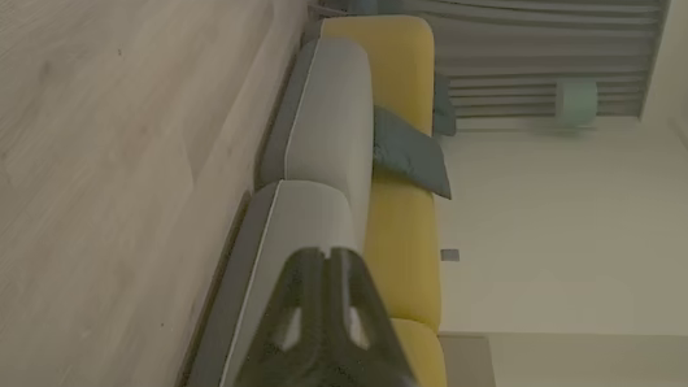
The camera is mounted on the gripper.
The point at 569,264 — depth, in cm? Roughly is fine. 324 cm
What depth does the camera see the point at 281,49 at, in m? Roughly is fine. 2.75 m
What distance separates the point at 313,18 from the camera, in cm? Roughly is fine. 369 cm
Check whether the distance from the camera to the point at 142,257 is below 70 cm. No
